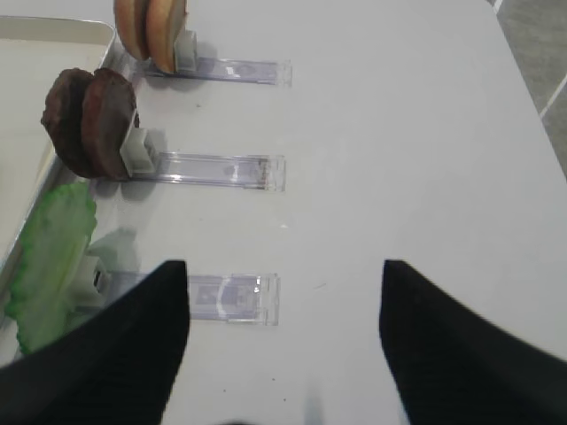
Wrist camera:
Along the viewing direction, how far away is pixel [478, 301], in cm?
34.2 cm
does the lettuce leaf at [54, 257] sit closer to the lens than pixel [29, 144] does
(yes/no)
yes
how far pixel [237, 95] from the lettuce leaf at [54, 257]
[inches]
10.6 in
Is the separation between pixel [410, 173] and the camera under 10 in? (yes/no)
no
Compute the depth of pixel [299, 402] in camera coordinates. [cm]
29.1 cm
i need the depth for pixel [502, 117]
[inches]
18.6 in
